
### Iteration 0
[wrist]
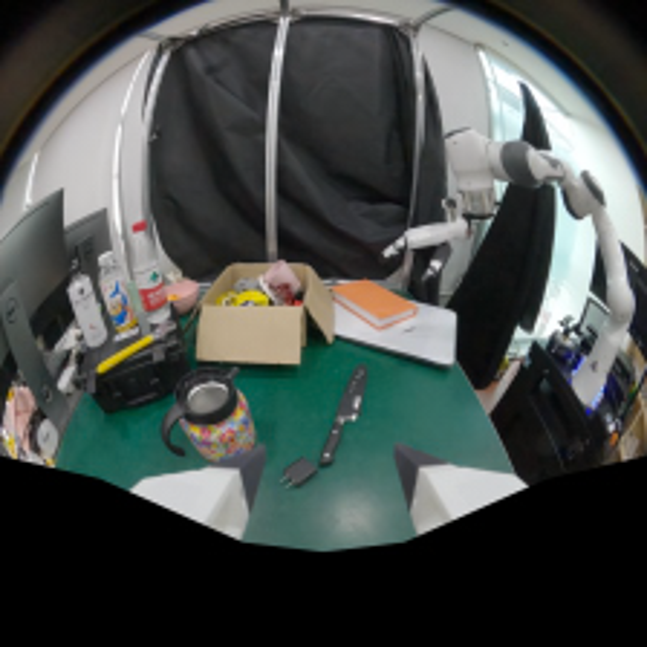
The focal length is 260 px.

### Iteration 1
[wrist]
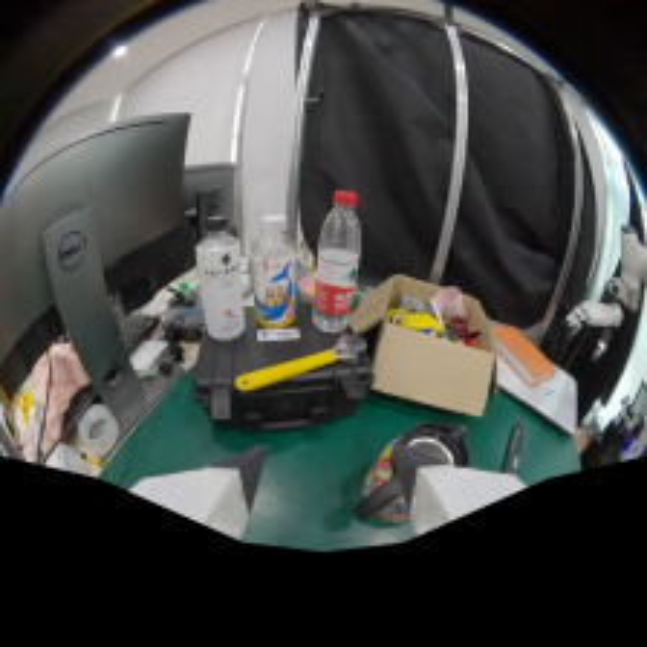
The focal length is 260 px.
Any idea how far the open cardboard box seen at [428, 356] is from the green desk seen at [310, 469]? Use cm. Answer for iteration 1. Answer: 28.2 centimeters
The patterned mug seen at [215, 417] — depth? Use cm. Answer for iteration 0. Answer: 30.1 centimeters
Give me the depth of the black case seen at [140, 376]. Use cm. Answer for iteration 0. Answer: 39.5 centimeters
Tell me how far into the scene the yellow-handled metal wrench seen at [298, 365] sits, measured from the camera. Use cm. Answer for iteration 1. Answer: 33.7 centimeters
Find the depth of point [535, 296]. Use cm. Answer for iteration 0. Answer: 88.3 centimeters
